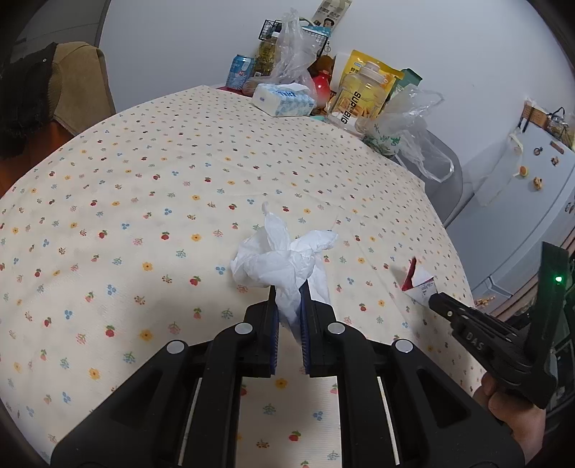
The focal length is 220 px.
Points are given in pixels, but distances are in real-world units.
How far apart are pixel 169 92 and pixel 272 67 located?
727 millimetres

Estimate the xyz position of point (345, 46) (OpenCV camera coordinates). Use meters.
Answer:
(0.254, -0.802, 0.691)

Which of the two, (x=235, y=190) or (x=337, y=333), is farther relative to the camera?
(x=235, y=190)

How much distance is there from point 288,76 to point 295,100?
0.561ft

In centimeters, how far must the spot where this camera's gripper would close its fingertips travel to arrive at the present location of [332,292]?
6.7

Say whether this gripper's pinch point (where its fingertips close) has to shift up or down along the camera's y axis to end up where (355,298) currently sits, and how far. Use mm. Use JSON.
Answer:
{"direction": "down", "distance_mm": 26}

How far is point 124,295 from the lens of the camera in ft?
0.372

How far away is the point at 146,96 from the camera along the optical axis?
91.0 cm

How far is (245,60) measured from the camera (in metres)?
0.487

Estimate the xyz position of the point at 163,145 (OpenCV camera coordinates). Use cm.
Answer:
(-16.0, -11.0, 24.0)

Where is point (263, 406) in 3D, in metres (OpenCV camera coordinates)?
(-0.014, 0.106, 0.102)

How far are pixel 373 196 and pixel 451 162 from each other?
0.297 m

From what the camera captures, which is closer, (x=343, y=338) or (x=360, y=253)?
(x=343, y=338)

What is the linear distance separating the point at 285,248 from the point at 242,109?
1.399ft

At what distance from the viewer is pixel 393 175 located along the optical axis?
1.572ft

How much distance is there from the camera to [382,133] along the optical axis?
0.448 m

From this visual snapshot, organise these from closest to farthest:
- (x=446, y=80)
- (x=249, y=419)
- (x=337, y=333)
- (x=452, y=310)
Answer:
(x=337, y=333), (x=249, y=419), (x=452, y=310), (x=446, y=80)

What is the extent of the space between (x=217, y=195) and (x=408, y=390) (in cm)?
21.4

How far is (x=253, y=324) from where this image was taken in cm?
8.0

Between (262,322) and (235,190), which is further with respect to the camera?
(235,190)

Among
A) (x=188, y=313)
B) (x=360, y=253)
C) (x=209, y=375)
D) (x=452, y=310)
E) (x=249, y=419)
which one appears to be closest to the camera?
(x=209, y=375)

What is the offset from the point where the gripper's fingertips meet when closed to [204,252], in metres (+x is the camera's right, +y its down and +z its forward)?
(-0.064, -0.018, 0.033)

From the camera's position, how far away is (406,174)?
0.550 metres

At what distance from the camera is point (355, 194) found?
1.056 ft

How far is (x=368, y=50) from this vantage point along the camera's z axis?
0.680 metres

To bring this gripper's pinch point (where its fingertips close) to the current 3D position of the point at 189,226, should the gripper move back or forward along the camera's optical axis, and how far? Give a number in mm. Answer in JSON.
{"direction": "forward", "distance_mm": 44}

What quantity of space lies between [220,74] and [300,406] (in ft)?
3.874
